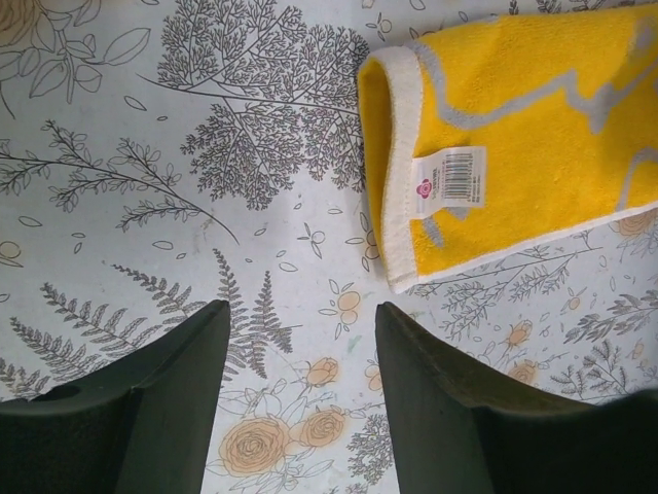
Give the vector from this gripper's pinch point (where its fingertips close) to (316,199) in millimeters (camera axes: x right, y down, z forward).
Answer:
(3, -44, 63)

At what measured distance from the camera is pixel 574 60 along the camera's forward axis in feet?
0.736

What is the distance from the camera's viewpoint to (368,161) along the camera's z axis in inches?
8.23

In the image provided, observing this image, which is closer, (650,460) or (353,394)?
(650,460)

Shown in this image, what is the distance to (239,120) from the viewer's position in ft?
0.611

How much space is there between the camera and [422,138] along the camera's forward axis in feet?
0.676

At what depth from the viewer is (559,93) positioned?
0.763 feet

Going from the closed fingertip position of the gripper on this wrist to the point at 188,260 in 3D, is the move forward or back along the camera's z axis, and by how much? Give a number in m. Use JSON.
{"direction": "forward", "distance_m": 0.048}

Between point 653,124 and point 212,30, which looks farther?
point 653,124

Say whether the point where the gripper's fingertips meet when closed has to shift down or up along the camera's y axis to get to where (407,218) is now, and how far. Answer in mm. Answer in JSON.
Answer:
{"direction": "up", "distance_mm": 35}

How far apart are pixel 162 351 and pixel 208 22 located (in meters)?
0.134

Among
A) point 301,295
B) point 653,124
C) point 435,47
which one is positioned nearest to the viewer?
point 435,47

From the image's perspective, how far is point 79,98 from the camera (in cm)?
16.1

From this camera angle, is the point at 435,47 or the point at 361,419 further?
the point at 361,419

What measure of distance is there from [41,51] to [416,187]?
0.532 feet

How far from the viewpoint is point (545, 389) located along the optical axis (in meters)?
0.328

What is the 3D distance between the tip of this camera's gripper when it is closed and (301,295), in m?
0.077

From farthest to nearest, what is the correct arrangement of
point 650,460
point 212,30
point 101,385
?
1. point 212,30
2. point 101,385
3. point 650,460

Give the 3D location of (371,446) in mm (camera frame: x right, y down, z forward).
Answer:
(27, 126, 279)

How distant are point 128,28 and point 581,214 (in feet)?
0.846

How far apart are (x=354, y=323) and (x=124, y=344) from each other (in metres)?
0.117

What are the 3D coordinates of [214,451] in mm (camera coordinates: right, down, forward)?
(-62, 111, 236)

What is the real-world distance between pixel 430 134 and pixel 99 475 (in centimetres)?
19.0

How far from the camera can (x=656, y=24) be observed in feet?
0.761

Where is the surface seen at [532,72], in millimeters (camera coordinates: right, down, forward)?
(99, -85, 220)

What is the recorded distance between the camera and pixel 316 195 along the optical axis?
210mm

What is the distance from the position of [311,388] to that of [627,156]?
23.0cm
